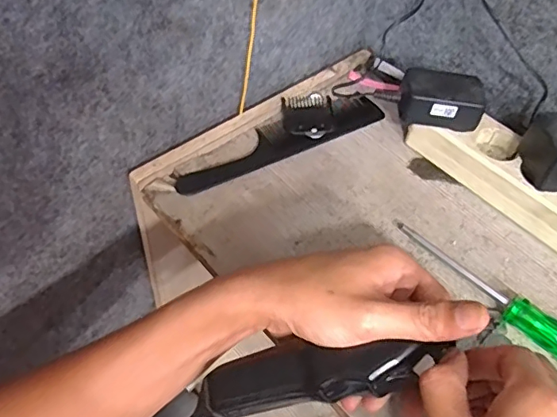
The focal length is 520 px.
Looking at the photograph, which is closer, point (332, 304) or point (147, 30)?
point (332, 304)

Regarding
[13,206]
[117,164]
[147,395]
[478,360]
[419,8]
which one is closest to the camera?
[478,360]

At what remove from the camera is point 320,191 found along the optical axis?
1.484ft

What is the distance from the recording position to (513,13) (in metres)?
0.428

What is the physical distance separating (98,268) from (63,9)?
26.8 centimetres

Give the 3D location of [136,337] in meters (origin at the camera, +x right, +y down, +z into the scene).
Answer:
(-0.090, 0.082, 0.330)

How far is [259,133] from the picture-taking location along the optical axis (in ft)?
1.596

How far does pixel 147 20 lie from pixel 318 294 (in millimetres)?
218

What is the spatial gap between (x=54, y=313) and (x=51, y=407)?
7.69 inches

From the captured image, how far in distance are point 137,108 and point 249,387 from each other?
225mm

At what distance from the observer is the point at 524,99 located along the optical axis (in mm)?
461

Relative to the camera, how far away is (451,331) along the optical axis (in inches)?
11.12

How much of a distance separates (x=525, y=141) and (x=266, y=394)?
0.978 feet

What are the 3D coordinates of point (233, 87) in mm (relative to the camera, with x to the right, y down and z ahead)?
(-40, -108, 466)

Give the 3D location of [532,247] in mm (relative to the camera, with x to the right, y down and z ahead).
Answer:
(212, 33, 433)

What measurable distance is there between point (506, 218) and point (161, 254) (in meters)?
0.327

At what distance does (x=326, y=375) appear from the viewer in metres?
0.311

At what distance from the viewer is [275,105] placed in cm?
50.6

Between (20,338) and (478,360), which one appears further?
(20,338)

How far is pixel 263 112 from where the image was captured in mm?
499

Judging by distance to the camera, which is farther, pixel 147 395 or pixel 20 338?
pixel 20 338

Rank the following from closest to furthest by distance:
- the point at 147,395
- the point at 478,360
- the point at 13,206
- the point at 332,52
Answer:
the point at 478,360
the point at 147,395
the point at 13,206
the point at 332,52

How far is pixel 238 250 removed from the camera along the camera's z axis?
40.5cm
